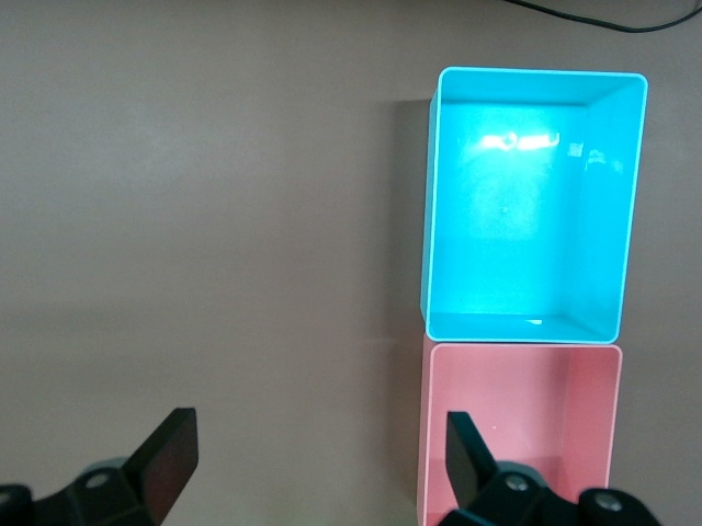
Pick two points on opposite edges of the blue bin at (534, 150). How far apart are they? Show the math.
Real size ≈ 32.4 cm
Edges: (526, 341), (540, 70)
Size in the image = √((540 - 526)² + (341 - 70)²) = 271 px
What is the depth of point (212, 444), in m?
0.636
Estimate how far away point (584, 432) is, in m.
0.592
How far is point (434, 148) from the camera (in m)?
0.506
